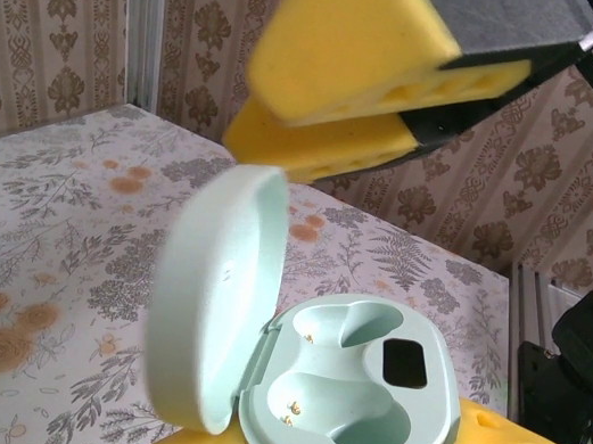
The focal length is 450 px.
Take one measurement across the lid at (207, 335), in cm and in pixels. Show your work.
Real span ≈ 4.5 cm
Endpoints: (191, 427), (238, 167)
Span in the image = √((238 − 191)² + (427 − 167)²) = 264 px
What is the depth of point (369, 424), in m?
0.079
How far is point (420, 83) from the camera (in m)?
0.089
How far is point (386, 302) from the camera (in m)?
0.108
